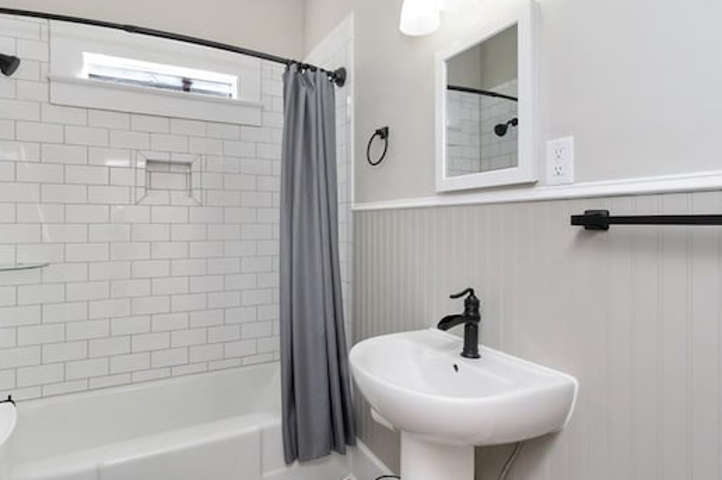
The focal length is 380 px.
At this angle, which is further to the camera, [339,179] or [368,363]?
[339,179]

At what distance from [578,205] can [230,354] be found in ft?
6.96

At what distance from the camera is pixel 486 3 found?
1.26 metres

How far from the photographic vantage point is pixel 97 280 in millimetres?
2046

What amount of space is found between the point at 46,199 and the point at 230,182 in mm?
953

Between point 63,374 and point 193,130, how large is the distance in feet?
5.00

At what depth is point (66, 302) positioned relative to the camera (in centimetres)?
198

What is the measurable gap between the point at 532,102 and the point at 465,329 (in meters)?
0.70

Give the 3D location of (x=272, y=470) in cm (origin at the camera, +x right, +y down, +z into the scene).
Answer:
(-41, 106, 175)

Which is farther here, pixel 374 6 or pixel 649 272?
pixel 374 6

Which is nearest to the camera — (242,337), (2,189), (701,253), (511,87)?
(701,253)

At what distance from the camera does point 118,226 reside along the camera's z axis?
2.08 m

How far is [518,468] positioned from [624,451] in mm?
353

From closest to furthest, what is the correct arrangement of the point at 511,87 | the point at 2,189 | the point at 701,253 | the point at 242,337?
the point at 701,253, the point at 511,87, the point at 2,189, the point at 242,337

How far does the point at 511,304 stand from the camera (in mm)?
1202

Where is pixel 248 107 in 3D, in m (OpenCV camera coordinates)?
(-0.73, -0.85, 2.42)

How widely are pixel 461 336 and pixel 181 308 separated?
1.67 meters

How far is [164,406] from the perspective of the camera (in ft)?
7.04

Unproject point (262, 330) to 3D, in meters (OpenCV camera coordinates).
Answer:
(-0.66, 0.60, 2.50)

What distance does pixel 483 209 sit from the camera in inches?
50.7

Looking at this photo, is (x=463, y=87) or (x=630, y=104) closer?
(x=630, y=104)

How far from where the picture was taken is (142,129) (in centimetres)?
212

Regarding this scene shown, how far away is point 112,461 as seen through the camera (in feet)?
4.76
